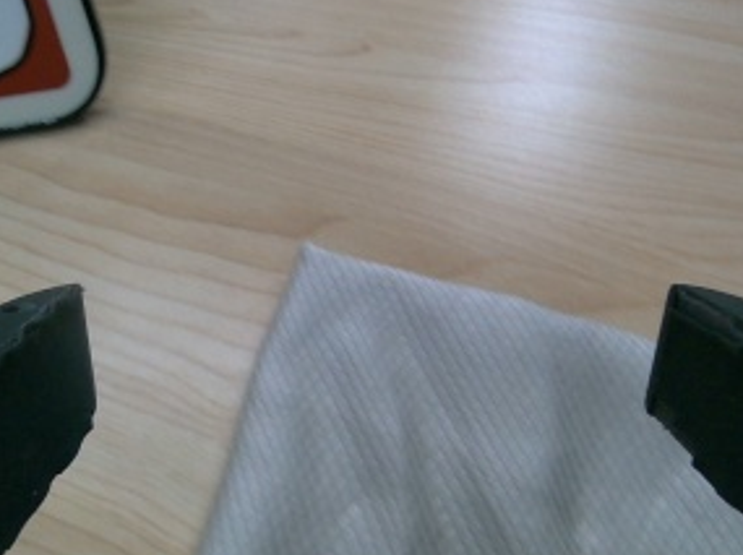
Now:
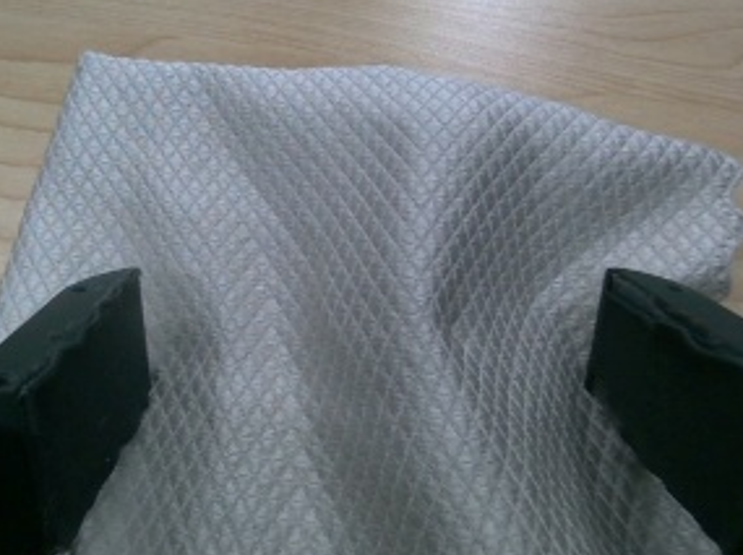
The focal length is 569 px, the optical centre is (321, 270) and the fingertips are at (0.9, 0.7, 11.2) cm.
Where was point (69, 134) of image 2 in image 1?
[294, 309]
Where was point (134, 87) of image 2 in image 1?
[343, 279]
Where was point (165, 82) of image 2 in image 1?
[366, 278]
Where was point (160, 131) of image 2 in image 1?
[359, 316]
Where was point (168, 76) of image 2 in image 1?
[368, 274]
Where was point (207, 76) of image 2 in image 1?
[396, 279]
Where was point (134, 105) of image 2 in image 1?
[342, 293]
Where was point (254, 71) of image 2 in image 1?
[429, 281]
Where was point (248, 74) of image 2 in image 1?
[425, 283]
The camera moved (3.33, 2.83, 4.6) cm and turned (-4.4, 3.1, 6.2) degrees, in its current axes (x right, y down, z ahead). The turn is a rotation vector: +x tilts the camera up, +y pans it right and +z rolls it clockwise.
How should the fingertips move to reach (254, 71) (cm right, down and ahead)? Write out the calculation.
In image 1: (429, 281)
Lens distortion: small
Without the rotation = (429, 281) rotated by (4.4, -3.1, -6.2) degrees = (396, 227)
Disparity in y = 227 - 71 = 156 px
Pixels from centre = 227 - 270 = -43 px
Depth = (focal length · move down - pixels from centre · move ahead) / disparity = (569 · 2.83 - (-43) · 4.6) / 156 = (1610.27 - (-197.8)) / 156 = 1808.07 / 156 = 11.6 cm
Right of the camera = (x - centre x) · depth / focal length = (254 - 321) · 11.6 / 569 = -1.4 cm
Down from the camera = (y - centre y) · depth / focal length = (71 - 270) · 11.6 / 569 = -4.1 cm
From the fingertips = (right, down, depth) - fingertips = (-1.4, -4.1, 11.6) - (0.9, 0.7, 11.2) = (-2.3, -4.8, 0.4) cm
Is that point where the fingertips would close? no
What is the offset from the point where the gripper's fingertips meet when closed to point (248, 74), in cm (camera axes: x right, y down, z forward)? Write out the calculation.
In image 1: (425, 283)
Lens distortion: small
Without the rotation = (425, 283) rotated by (4.4, -3.1, -6.2) degrees = (392, 230)
Disparity in y = 230 - 74 = 156 px
Pixels from centre = 230 - 270 = -40 px
Depth = (focal length · move down - pixels from centre · move ahead) / disparity = (569 · 2.83 - (-40) · 4.6) / 156 = (1610.27 - (-184)) / 156 = 1794.27 / 156 = 11.5 cm
Right of the camera = (x - centre x) · depth / focal length = (248 - 321) · 11.5 / 569 = -1.5 cm
Down from the camera = (y - centre y) · depth / focal length = (74 - 270) · 11.5 / 569 = -4.0 cm
From the fingertips = (right, down, depth) - fingertips = (-1.5, -4.0, 11.5) - (0.9, 0.7, 11.2) = (-2.4, -4.7, 0.3) cm
Is that point where the fingertips would close? no
